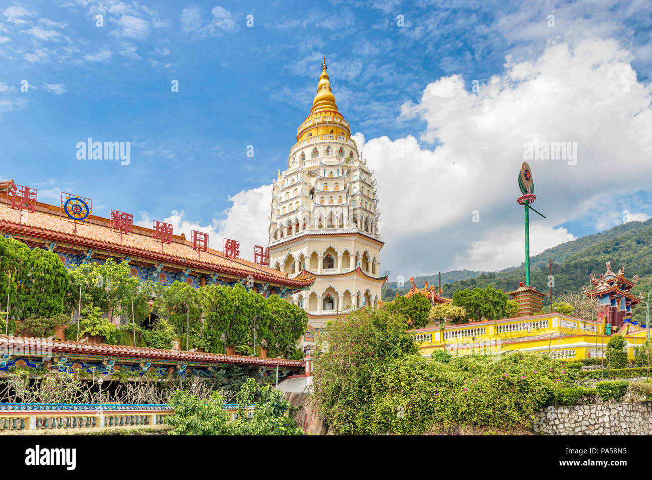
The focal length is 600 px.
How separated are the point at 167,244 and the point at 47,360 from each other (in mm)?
11663

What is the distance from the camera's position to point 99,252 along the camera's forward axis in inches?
990

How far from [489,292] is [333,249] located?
60.1 ft

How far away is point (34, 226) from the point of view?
2316 cm

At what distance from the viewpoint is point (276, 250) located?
53219 mm

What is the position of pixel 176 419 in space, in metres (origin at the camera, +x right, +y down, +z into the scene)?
(-4.78, 5.72, 19.11)

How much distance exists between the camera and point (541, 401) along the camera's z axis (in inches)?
714

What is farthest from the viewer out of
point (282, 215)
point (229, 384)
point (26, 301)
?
point (282, 215)

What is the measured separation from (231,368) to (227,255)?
9.06 metres

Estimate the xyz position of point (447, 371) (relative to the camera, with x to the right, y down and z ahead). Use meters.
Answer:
(4.16, 4.51, 20.48)

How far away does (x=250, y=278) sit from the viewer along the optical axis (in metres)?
31.3

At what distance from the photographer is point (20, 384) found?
717 inches

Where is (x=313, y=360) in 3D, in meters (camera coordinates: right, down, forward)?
(-0.54, 5.11, 25.31)

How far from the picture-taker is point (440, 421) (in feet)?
64.4

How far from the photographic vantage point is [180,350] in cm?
2480

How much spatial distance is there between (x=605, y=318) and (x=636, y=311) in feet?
137

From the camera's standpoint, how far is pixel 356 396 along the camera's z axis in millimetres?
22078

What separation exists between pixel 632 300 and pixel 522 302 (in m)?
11.5

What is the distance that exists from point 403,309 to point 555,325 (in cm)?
1256
